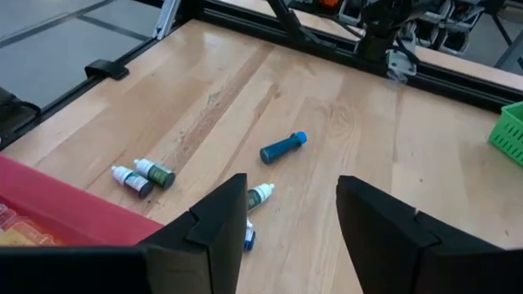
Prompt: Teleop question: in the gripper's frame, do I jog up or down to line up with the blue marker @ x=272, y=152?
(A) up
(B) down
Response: (B)

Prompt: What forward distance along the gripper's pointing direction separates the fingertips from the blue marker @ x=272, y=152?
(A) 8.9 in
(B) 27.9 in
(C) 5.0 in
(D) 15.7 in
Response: (A)

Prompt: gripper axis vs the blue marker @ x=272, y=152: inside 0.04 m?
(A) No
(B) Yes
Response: (A)

